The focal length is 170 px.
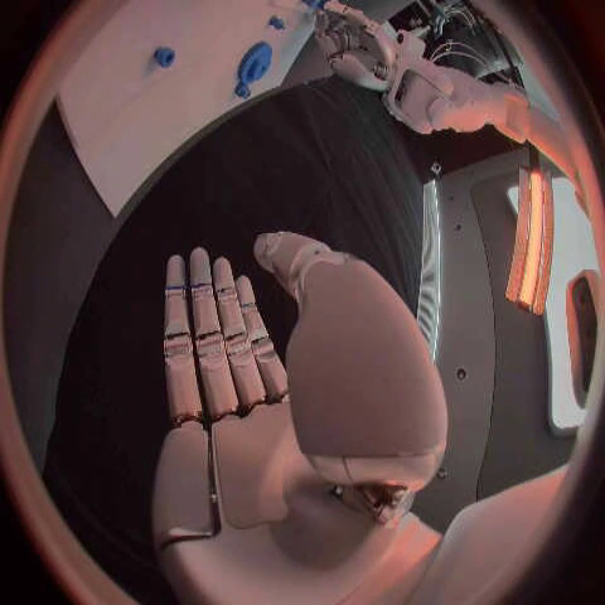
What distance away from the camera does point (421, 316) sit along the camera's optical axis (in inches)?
62.65

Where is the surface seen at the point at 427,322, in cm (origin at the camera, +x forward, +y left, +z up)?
(150.9, -140.0, -18.4)

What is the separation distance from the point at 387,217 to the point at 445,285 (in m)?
1.06

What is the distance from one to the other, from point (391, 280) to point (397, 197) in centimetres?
69.6

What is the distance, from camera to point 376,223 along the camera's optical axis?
1023 millimetres

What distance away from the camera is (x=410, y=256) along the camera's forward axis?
1481mm

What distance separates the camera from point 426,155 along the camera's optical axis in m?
1.72

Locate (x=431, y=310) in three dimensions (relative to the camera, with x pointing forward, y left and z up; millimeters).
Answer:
(1513, -1459, -87)

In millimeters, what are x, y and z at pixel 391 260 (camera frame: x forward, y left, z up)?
(1176, -718, 250)

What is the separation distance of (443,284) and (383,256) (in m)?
1.09

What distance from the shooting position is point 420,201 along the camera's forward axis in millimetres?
1877

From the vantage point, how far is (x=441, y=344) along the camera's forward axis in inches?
51.55

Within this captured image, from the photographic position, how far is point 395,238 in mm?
1228

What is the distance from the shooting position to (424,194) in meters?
2.04

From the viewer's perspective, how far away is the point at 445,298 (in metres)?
1.41
